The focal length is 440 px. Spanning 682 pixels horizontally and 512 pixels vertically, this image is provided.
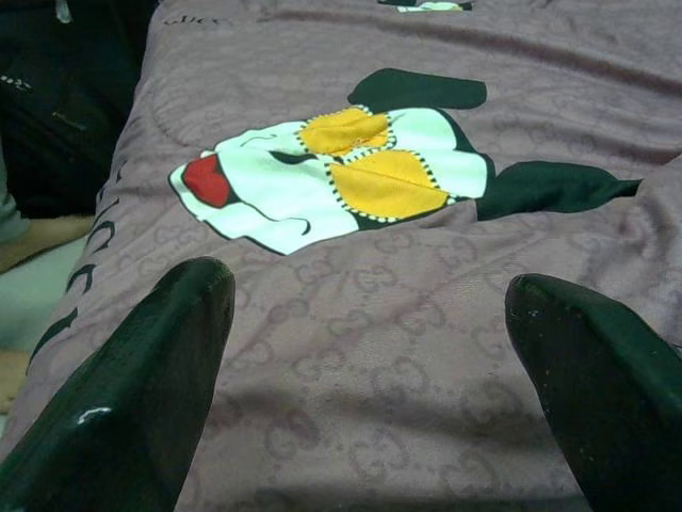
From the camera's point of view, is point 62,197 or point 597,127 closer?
point 597,127

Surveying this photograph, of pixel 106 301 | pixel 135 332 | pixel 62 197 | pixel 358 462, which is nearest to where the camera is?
pixel 135 332

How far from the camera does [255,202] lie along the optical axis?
0.825ft

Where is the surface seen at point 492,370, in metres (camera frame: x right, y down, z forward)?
(0.044, 0.034, 0.128)

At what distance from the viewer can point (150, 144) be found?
1.086ft

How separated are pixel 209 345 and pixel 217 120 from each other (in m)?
0.298

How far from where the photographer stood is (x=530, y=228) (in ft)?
0.599

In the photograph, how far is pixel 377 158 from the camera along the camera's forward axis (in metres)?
0.280

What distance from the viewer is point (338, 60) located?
428mm

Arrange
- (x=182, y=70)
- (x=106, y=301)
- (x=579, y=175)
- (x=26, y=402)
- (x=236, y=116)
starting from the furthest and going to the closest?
1. (x=182, y=70)
2. (x=236, y=116)
3. (x=579, y=175)
4. (x=106, y=301)
5. (x=26, y=402)

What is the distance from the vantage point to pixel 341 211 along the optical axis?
241mm

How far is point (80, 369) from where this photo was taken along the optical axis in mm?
63

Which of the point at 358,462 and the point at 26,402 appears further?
the point at 26,402

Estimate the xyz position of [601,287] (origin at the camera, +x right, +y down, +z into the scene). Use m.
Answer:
(0.085, 0.010, 0.143)

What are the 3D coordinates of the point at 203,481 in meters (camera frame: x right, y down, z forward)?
(-0.039, 0.063, 0.121)

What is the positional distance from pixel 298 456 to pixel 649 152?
274 millimetres

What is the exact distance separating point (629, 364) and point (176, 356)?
0.068 metres

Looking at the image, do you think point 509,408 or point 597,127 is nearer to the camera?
point 509,408

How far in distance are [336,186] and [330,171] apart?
0.44 inches

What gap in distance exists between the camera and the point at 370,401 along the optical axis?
125mm

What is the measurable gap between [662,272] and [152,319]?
0.154m

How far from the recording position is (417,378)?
0.126m

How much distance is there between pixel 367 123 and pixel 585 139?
0.473 ft
